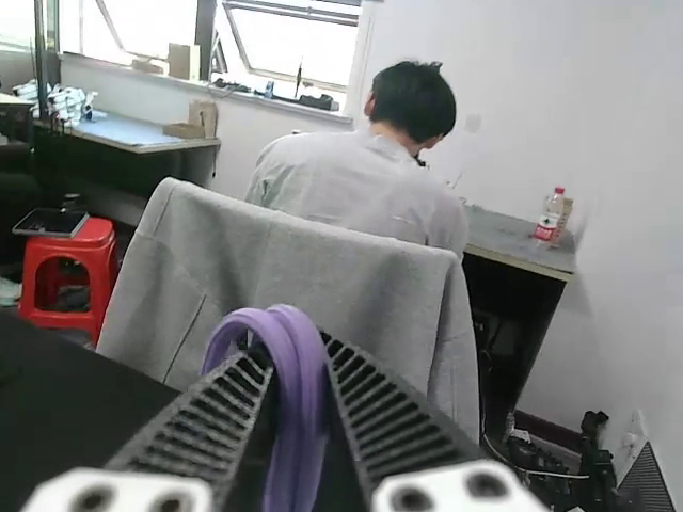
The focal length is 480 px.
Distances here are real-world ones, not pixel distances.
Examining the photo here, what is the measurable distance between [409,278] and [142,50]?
266.5 centimetres

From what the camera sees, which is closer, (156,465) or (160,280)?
(156,465)

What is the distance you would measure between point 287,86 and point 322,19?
0.357 m

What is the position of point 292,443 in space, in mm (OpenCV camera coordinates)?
(-13, 44, 113)

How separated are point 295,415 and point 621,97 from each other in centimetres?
196.6

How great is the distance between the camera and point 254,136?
2521 millimetres

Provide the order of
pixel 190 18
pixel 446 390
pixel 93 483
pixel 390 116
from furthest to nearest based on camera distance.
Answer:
1. pixel 190 18
2. pixel 390 116
3. pixel 446 390
4. pixel 93 483

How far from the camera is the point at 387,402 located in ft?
0.326

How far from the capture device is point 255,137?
99.14 inches

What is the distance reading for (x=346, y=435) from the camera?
9.3 cm

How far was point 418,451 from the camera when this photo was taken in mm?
88

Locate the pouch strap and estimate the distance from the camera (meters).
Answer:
(299, 427), 0.112 meters

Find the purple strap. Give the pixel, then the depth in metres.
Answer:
(286, 331), 0.119 metres

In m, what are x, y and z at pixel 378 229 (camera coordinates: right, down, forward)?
(0.049, -0.046, 0.822)

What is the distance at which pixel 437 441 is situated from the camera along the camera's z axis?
0.296 ft

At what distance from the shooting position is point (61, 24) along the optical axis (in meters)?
2.701

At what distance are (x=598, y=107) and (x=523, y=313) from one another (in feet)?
2.612

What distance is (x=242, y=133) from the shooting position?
255.2 centimetres

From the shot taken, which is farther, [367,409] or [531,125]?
[531,125]
